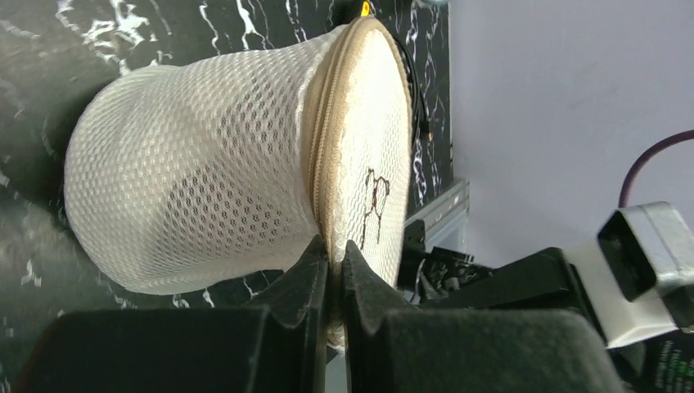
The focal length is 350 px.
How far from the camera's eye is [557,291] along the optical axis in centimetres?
20.1

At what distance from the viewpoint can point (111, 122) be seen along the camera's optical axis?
19.0cm

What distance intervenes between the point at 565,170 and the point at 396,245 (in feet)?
1.641

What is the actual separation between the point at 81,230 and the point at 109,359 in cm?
20.1

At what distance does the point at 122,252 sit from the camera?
19.0 cm

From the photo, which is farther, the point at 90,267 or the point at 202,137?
the point at 90,267

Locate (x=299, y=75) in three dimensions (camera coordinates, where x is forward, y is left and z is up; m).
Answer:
(0.136, 0.016, 0.048)

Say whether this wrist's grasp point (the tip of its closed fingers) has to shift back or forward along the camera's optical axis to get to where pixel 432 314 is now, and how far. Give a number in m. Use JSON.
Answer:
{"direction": "back", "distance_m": 0.116}

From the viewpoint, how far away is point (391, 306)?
0.254 ft

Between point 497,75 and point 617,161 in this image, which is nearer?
point 617,161

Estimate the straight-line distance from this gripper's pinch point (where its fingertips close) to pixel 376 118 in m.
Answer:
0.058

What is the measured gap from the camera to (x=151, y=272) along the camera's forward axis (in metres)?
0.196

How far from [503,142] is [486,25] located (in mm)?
202

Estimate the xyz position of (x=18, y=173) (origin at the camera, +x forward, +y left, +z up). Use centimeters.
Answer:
(20.7, 19.1, 1.5)

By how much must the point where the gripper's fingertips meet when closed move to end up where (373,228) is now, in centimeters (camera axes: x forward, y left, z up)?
(3.0, -1.9, 0.4)

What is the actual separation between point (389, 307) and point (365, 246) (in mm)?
95

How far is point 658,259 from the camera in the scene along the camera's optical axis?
0.166m

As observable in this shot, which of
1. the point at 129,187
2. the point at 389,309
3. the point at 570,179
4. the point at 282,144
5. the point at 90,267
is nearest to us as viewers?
the point at 389,309

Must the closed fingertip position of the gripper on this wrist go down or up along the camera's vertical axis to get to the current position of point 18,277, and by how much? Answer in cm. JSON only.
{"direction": "down", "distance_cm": 3.0}

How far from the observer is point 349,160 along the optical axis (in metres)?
0.133

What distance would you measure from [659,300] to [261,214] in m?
0.208

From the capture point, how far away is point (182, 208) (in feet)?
0.547

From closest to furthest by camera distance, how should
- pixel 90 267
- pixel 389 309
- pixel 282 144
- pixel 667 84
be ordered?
pixel 389 309
pixel 282 144
pixel 90 267
pixel 667 84

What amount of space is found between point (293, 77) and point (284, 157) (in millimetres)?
32

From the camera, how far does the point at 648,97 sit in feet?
1.598

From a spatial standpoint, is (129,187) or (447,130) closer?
(129,187)

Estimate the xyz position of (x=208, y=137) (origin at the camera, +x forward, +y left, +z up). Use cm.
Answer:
(15.4, 5.8, 2.7)
